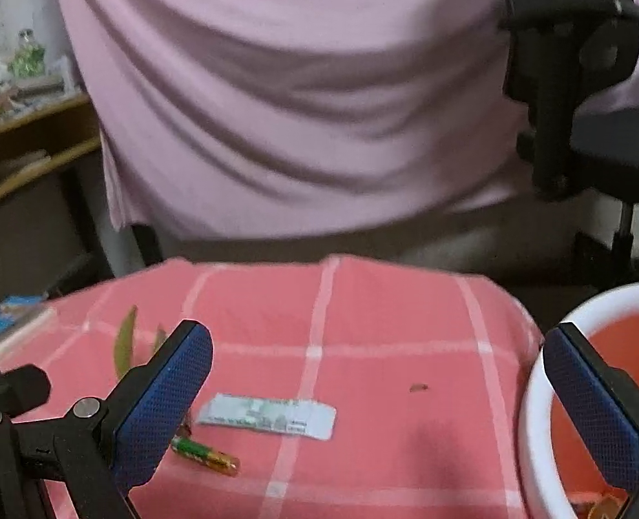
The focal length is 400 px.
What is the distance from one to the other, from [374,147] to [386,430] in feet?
2.707

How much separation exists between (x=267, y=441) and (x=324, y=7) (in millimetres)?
897

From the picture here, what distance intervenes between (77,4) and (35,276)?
0.862m

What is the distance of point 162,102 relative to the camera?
3.081 feet

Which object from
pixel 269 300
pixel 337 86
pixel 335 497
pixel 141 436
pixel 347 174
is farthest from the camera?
pixel 347 174

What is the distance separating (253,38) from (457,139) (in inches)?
21.64

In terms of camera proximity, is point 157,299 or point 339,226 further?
point 339,226

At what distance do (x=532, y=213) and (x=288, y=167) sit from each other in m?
0.683

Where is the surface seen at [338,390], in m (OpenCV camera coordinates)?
(0.009, 0.074, 0.216)

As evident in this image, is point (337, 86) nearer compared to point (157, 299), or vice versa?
point (157, 299)

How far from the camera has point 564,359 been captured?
3.43 inches

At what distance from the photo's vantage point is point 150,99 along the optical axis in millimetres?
937

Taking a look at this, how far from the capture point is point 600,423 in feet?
0.216

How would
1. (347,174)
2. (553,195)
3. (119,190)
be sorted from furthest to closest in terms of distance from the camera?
(119,190) → (347,174) → (553,195)

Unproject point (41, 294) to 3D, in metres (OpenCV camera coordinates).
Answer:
(-0.956, 0.150, 1.111)

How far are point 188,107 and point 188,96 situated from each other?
31mm

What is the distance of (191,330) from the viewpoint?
0.338 ft

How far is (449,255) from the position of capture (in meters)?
1.098

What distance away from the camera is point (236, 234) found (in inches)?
41.69

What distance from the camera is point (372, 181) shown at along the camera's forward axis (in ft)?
3.138

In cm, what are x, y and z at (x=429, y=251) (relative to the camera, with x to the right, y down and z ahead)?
(31.3, -2.0, 109.8)

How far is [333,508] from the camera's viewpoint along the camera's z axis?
0.488 feet

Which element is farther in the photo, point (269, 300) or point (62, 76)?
point (62, 76)
